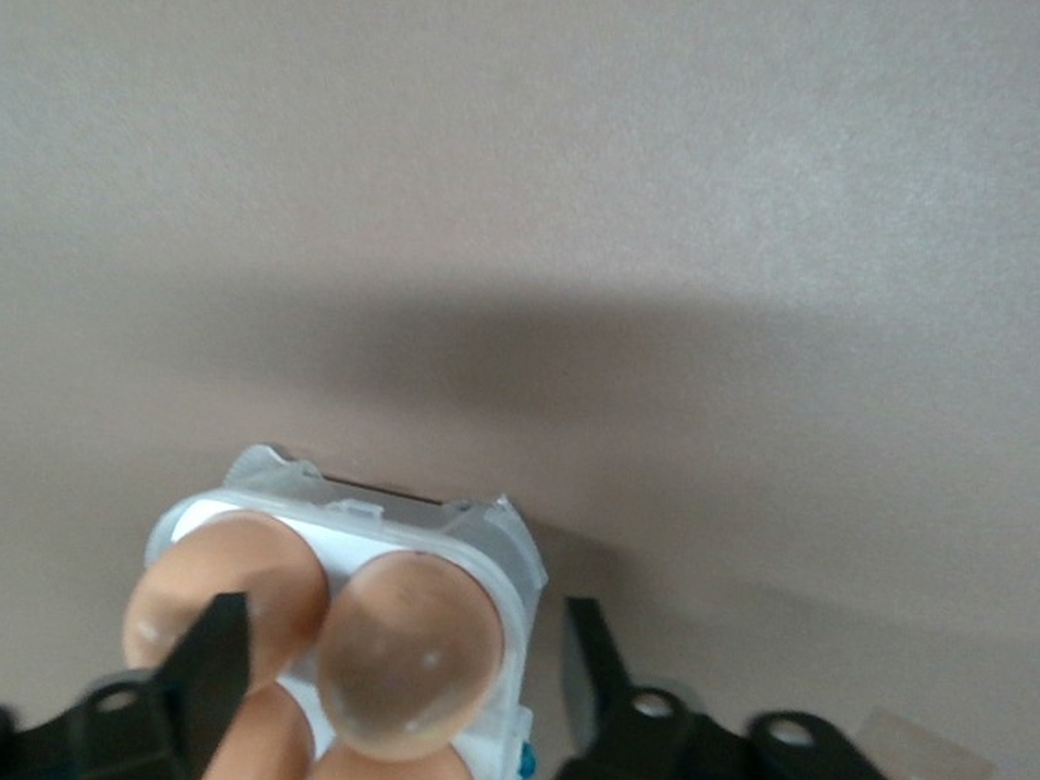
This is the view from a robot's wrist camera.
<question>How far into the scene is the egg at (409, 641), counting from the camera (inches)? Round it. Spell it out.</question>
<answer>Six inches</answer>
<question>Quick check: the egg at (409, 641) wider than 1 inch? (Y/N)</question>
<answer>Y</answer>
